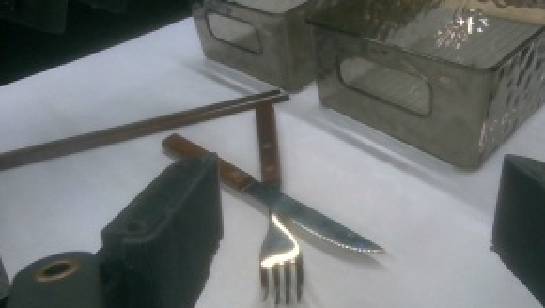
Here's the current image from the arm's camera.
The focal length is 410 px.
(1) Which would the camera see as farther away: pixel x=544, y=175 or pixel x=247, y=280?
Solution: pixel x=247, y=280
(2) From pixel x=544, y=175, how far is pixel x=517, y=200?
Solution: about 0.7 cm
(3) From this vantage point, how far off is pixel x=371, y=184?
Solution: about 26.8 cm
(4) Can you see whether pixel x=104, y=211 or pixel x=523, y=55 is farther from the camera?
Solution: pixel x=104, y=211
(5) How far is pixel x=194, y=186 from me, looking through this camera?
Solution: about 8.8 cm
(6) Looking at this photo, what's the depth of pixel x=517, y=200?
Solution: about 8.0 cm
